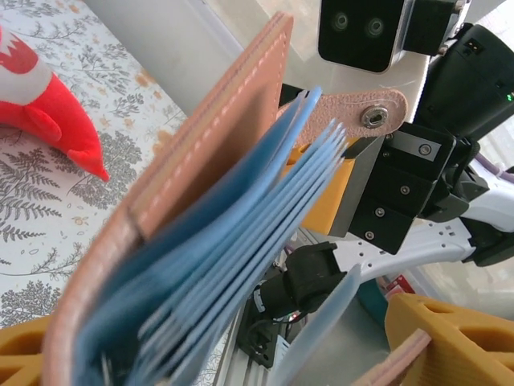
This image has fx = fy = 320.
Report the 3D vector pointing from the gripper's fingertips to the leather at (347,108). Axes: x forward, y left, z up. Units: inches. 1.2, -1.4, 2.7
How far and in which direction is the red plush toy from the gripper's fingertips? Give it as x, y, z in inches using camera axes x forward, y left, z up. 8.9, 8.8, 4.9
